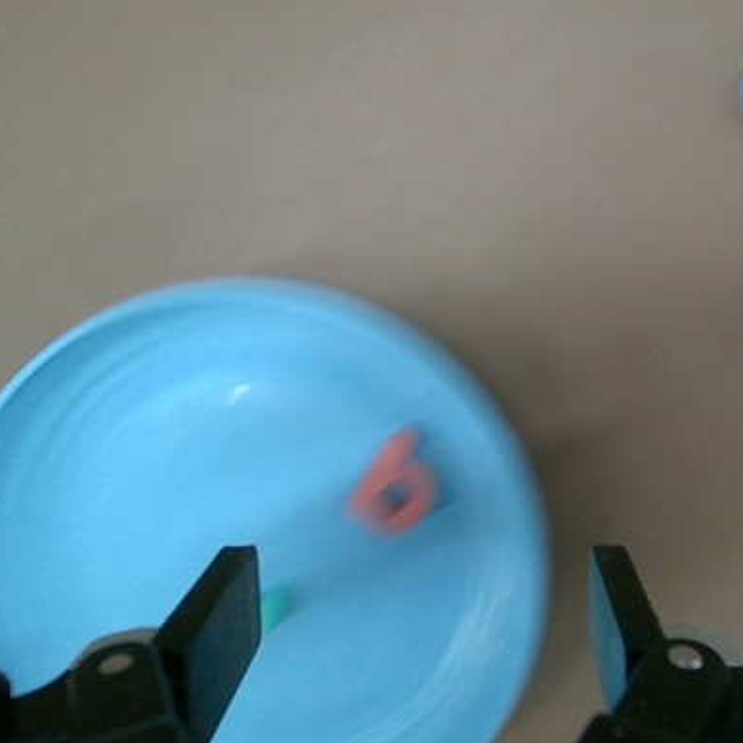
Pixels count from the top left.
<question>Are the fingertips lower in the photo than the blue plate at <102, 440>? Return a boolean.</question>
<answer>True.</answer>
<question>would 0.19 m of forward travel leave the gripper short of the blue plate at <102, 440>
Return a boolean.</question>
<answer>false</answer>
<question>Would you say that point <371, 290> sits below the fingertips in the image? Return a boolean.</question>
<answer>False.</answer>
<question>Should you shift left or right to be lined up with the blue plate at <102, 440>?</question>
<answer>Left.</answer>
